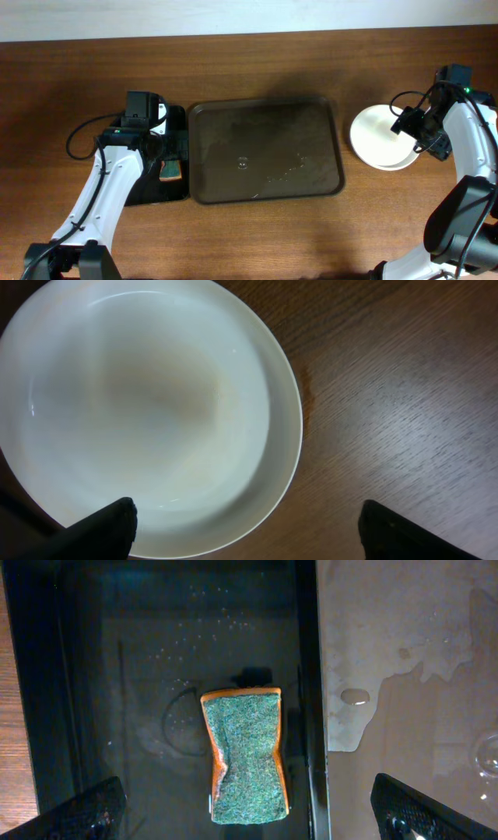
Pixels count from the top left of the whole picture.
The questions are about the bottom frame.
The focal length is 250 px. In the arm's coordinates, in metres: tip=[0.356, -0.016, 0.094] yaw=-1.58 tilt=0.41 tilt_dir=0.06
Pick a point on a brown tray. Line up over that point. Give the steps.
Brown tray: pixel (405, 638)
Spot straight below the gripper: (251, 746)
Gap right in the image ≈ 0.114 m
Gap up in the image ≈ 0.078 m
Image right, in the arm's axes = (cos(yaw), sin(yaw)) = (cos(-1.58), sin(-1.58)) = (-0.009, -1.000)
Image up, in the arm's axes = (-sin(yaw), cos(yaw)) = (1.000, -0.009)
Move = gap right · image right + gap up · image up = 0.114 · (-0.009, -1.000) + 0.078 · (1.000, -0.009) = (0.077, -0.115) m
New position = tip + move = (0.356, -0.016) + (0.077, -0.115) = (0.433, -0.131) m
Length of the move = √(0.077² + (-0.115)²) = 0.138 m
Lined up already (within 0.02 m)? 0.138 ≥ 0.02, so no
